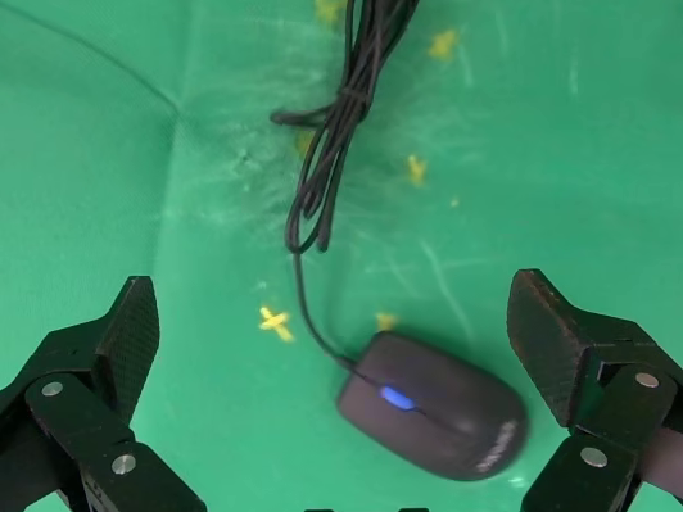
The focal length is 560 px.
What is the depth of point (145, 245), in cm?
25.4
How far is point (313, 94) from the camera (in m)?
0.249
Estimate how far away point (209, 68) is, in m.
0.239
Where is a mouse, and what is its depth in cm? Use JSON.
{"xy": [435, 404], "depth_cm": 29.1}
